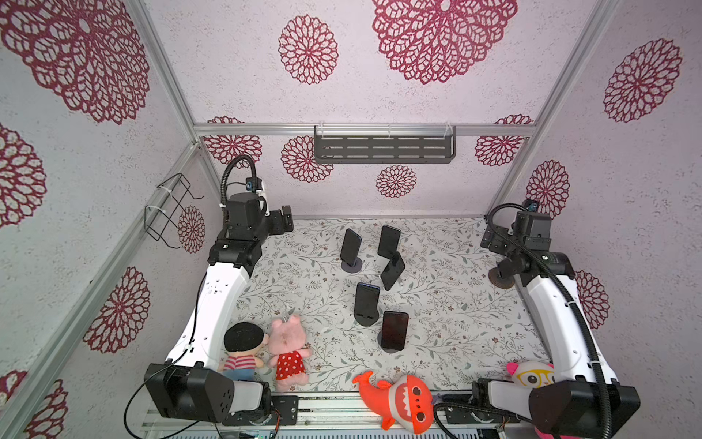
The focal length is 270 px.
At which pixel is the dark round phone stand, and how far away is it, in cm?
(391, 351), 84.6 cm
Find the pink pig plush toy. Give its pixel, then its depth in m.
(287, 335), 0.817 m
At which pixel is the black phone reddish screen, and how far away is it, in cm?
(393, 331), 79.5 cm
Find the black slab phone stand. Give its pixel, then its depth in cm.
(365, 314), 88.9 cm
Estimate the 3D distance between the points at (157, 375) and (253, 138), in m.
0.829
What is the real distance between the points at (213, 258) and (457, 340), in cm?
76.9
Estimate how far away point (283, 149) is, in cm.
102.6
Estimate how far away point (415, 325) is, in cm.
91.7
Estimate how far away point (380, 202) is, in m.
1.235
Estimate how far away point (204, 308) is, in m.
0.449
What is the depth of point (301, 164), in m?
1.078
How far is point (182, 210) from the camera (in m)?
0.844
